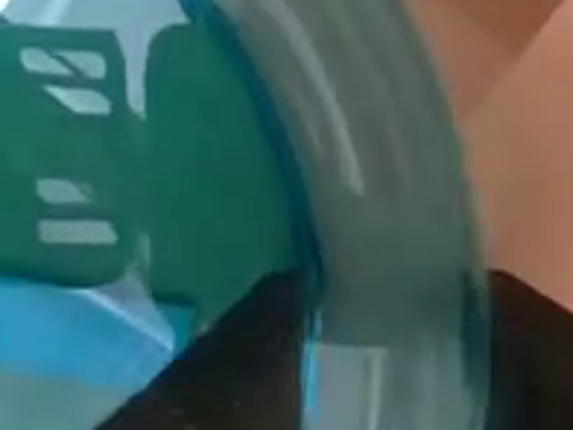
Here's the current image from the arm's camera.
Looking at this photo, what's the depth of the spot at pixel (x=54, y=124)?
[A] 53 millimetres
[B] 105 millimetres
B
How far away from the viewer does the spot at pixel (x=445, y=258) sit?
[A] 60 millimetres
[B] 103 millimetres
[C] 20 millimetres
[D] 35 millimetres
B
i need the depth for the spot at pixel (x=241, y=62)
[A] 100 millimetres
[B] 65 millimetres
A
I need to know: is the spot at pixel (x=48, y=276) over 60 millimetres from the camera?
[A] Yes
[B] No
A
From where this photo was taken, how far away is the spot at pixel (x=209, y=206)?
[A] 106 millimetres
[B] 73 millimetres
[C] 50 millimetres
A
Is it more than 200 millimetres from the camera to the spot at pixel (x=413, y=428)?
[A] Yes
[B] No
B
distance from the spot at pixel (x=413, y=428) to the spot at pixel (x=393, y=410)?
3 millimetres.
